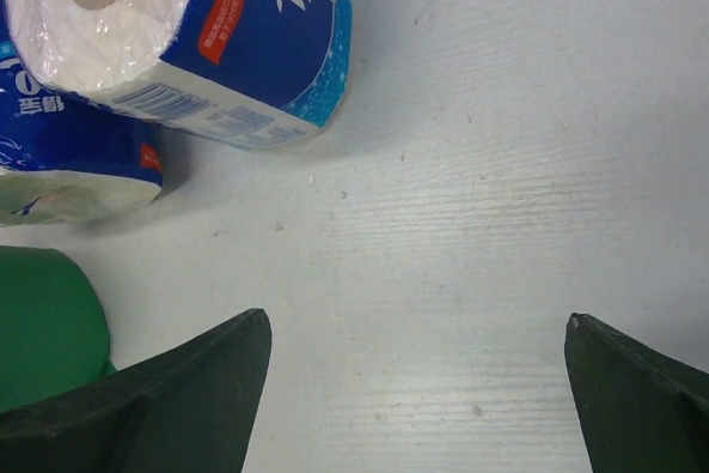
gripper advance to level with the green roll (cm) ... 7
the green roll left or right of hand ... left
